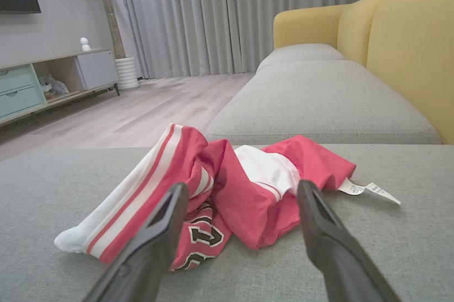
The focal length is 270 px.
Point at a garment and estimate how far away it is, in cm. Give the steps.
Location: (242, 181)
Edge pixels: (199, 263), (210, 142)
Apparent size = sqrt((210 - 199)^2 + (263 - 142)^2) = 121 px
Real size: about 10.4 cm
Distance = focal length * real size / apparent size = 270 * 10.4 / 121 = 23.2 cm
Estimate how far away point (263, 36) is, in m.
3.445
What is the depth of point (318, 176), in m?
0.274
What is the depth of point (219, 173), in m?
0.250
